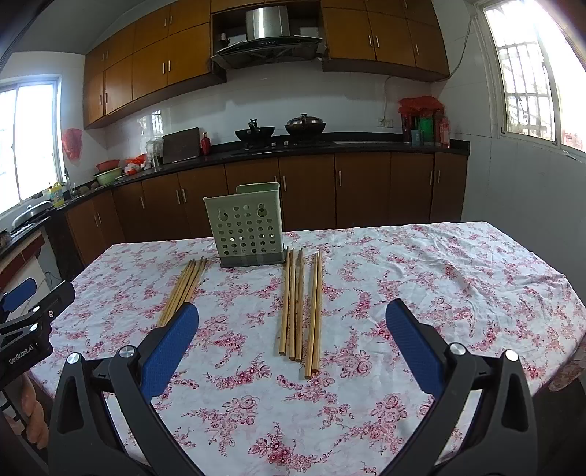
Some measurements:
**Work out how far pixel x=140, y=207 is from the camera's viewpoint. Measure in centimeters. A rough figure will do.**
159 cm

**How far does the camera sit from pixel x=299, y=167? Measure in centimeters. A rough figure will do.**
147 cm

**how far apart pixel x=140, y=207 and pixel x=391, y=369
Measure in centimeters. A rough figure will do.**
200 cm

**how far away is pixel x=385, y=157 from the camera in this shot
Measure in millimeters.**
1420 mm

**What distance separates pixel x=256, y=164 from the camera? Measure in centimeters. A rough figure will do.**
146 cm

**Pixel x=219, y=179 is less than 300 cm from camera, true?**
yes

